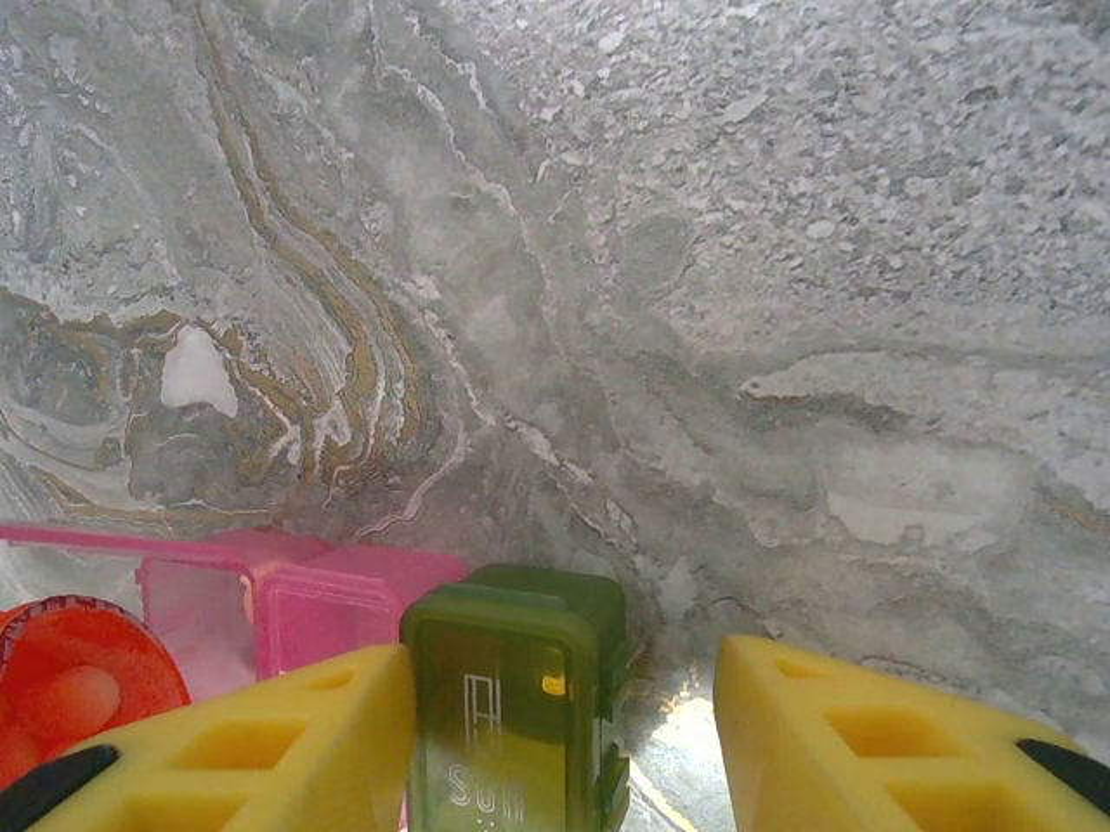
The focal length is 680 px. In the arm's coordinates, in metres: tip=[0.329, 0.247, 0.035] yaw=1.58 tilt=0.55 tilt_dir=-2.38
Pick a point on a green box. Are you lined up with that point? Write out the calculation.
Green box: at (512, 659)
Going straight down, the gripper lands at: (565, 673)
Gap right in the image ≈ -0.004 m
Gap up in the image ≈ 0.004 m
Image right, in the arm's axes = (cos(yaw), sin(yaw)) = (cos(1.58), sin(1.58)) = (-0.009, 1.000)
Image up, in the arm's axes = (-sin(yaw), cos(yaw)) = (-1.000, -0.009)
Move = gap right × image right + gap up × image up = -0.004 × (-0.009, 1.000) + 0.004 × (-1.000, -0.009) = (-0.004, -0.004) m
Target = tip + move = (0.329, 0.247) + (-0.004, -0.004) = (0.325, 0.243) m
Length of the move = √((-0.004)² + (-0.004)²) = 0.006 m
Lined up (within 0.02 m)? 0.006 < 0.02, so yes
